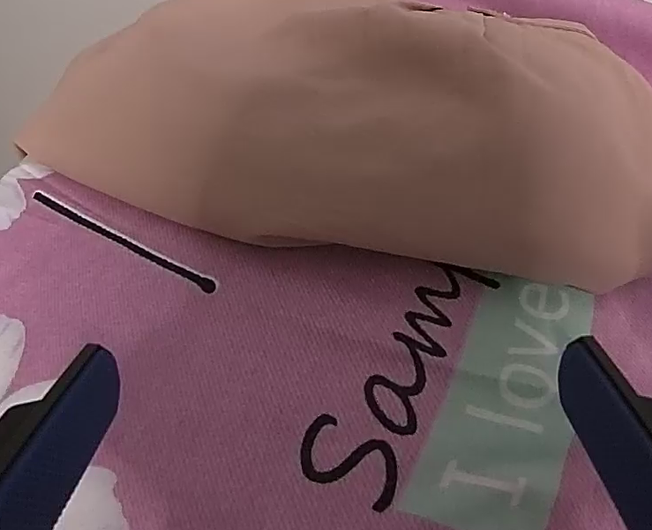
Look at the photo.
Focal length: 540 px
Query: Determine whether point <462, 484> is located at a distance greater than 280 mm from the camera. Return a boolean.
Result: false
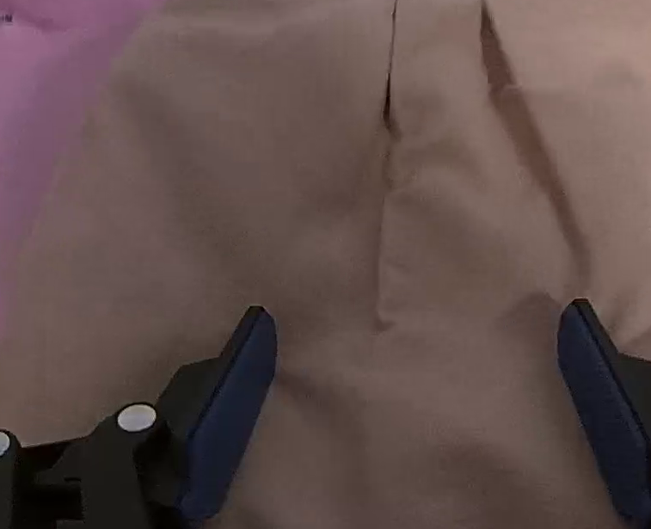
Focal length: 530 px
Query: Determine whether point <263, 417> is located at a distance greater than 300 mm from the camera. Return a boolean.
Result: false
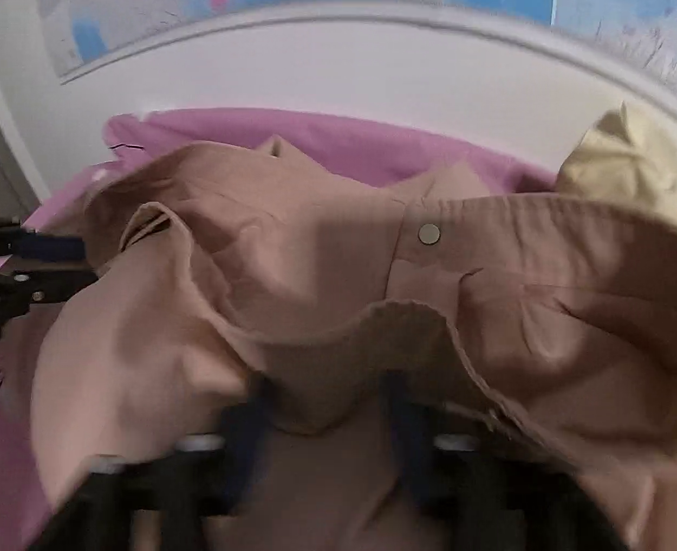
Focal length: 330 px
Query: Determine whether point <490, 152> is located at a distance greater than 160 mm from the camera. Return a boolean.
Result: true
